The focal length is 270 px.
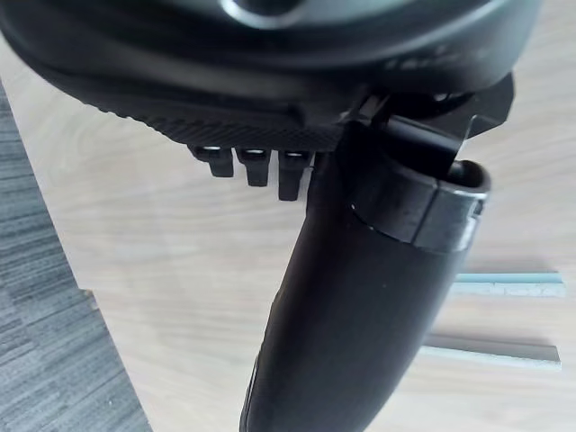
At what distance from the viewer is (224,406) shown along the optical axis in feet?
1.260

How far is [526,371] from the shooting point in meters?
0.169

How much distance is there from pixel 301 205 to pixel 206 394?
0.352m

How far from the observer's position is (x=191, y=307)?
0.339 meters

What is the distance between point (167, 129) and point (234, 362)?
330 millimetres

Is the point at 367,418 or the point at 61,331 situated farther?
the point at 61,331

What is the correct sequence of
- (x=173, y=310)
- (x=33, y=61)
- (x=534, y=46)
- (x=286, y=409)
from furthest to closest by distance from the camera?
1. (x=173, y=310)
2. (x=534, y=46)
3. (x=286, y=409)
4. (x=33, y=61)

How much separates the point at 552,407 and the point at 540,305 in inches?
2.90

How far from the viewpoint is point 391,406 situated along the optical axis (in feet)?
0.764

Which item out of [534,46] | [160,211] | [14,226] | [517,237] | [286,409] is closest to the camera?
[286,409]

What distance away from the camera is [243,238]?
0.258 meters

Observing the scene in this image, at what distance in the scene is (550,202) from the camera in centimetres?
14.0

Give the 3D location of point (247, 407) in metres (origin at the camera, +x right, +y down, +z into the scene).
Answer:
(-0.016, 0.057, 0.087)

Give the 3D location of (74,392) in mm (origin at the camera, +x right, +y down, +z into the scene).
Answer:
(-452, 331, 540)

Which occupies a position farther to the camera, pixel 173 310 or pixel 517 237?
pixel 173 310

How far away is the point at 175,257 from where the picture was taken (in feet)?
1.039

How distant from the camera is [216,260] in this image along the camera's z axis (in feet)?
0.939

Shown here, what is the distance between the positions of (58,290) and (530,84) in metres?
0.740

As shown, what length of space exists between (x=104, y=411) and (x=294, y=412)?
753 mm

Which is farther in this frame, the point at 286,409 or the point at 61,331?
the point at 61,331

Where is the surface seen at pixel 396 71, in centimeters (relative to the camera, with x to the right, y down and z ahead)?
(1.6, -2.5, 4.3)

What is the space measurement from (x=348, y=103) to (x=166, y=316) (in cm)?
40.7

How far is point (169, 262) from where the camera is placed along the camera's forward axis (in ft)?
1.066
